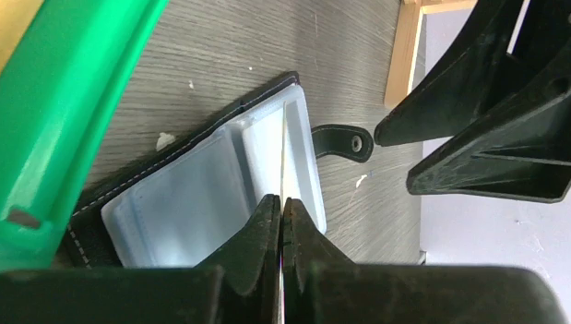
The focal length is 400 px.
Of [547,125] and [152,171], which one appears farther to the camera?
[547,125]

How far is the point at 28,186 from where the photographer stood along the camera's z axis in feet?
0.240

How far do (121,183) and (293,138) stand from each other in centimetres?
10.4

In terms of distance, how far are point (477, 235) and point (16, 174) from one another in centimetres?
64.1

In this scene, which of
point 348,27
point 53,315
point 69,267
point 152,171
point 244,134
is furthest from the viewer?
point 348,27

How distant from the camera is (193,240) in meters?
0.155

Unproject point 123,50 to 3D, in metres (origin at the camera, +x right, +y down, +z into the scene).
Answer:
(-0.040, -0.028, 0.098)

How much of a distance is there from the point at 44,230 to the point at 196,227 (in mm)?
80

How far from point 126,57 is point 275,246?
60mm

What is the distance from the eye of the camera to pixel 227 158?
173 millimetres

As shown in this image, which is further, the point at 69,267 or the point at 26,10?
the point at 69,267

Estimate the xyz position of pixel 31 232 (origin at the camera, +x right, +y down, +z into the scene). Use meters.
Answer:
(-0.048, 0.013, 0.075)

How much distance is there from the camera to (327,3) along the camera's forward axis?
0.278 meters

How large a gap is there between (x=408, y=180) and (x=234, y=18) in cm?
11.6

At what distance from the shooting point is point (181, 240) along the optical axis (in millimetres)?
150

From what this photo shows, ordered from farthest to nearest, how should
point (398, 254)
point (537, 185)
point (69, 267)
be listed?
point (398, 254) > point (537, 185) > point (69, 267)

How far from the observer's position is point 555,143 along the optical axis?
0.648 ft

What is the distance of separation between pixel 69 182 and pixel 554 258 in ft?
2.128

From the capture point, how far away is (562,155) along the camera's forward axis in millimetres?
195

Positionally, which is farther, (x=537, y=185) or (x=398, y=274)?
(x=537, y=185)

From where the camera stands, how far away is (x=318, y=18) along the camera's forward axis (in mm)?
266

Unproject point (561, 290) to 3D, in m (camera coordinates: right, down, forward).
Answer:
(0.389, 0.181, 0.555)

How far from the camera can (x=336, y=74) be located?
0.297 metres
